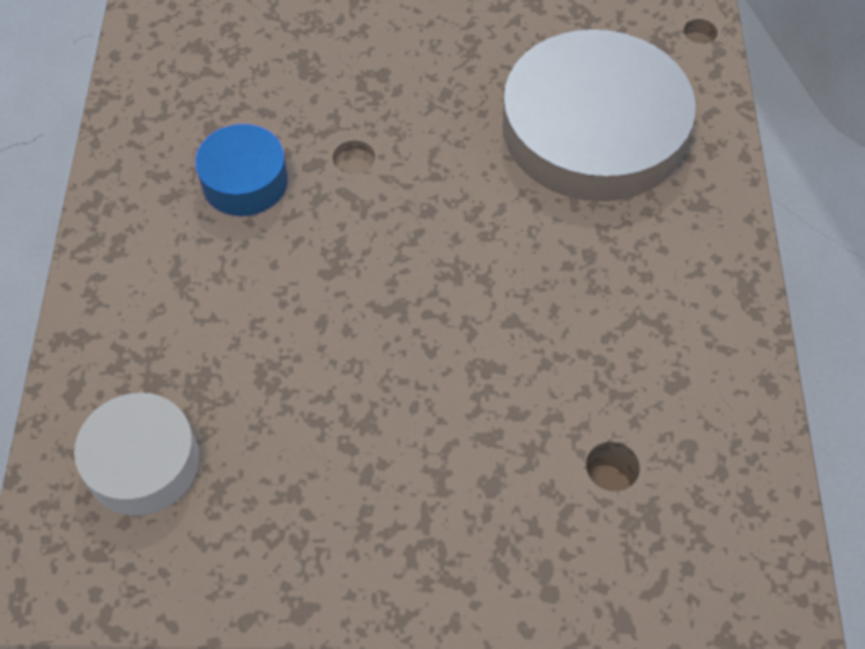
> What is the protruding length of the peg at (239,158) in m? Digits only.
0.008
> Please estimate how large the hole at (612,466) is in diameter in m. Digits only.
0.010
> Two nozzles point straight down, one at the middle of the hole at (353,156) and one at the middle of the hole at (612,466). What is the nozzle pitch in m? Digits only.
0.088
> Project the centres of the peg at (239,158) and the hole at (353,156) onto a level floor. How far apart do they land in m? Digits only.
0.024
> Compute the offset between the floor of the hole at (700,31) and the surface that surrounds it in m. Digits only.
0.004
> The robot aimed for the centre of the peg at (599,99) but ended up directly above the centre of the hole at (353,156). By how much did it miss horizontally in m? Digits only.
0.053
